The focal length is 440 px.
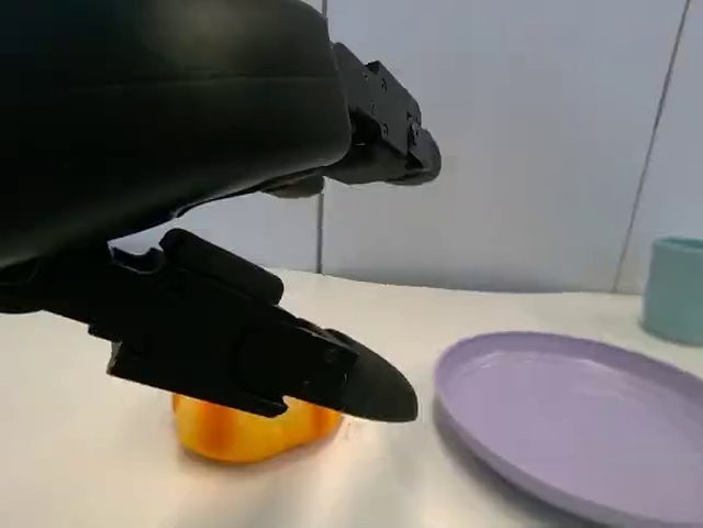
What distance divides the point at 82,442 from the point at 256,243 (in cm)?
36.8

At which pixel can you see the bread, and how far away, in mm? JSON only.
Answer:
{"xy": [252, 428], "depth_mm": 234}

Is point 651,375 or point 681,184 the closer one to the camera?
point 651,375

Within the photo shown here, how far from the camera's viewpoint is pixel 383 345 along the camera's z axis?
0.394 meters

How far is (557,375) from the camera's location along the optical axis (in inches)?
13.62

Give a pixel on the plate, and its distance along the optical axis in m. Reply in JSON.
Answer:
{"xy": [582, 424], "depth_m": 0.288}

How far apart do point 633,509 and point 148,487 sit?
0.819 feet

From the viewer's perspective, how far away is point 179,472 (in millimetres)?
232

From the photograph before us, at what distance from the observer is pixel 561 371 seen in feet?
1.153

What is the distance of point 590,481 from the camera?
0.238 metres

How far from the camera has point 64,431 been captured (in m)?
0.258

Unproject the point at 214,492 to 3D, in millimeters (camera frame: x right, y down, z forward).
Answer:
(-74, 117, 222)

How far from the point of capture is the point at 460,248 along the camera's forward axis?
0.568 meters

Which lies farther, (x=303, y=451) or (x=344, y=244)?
(x=344, y=244)

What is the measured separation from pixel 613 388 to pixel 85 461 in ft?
1.188

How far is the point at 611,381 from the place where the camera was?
34.0 centimetres

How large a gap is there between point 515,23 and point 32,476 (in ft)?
1.871

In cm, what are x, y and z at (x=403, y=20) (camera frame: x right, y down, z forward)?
(5.2, -27.7, 48.3)

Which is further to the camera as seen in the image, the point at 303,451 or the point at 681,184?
the point at 681,184
